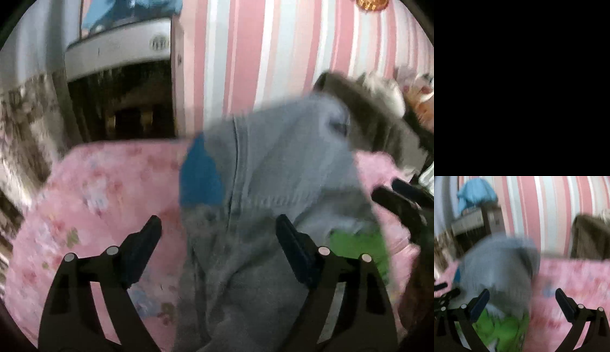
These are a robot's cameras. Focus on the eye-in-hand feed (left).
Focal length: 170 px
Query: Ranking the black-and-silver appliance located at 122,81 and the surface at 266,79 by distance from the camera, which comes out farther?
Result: surface at 266,79
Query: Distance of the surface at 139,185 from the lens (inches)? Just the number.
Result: 9.3
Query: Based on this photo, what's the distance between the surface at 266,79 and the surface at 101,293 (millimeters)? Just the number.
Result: 855
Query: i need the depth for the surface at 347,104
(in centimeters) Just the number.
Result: 47.8
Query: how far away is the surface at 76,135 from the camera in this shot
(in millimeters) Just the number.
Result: 432
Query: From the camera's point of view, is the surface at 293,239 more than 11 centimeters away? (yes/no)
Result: No
